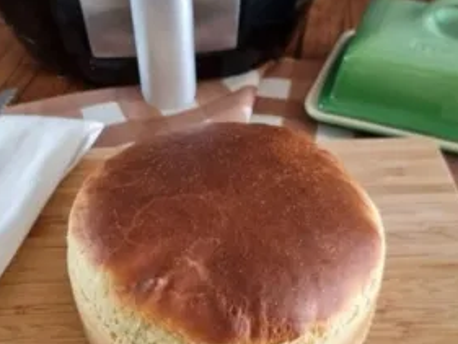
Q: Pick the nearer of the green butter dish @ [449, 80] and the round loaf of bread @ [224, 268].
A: The round loaf of bread
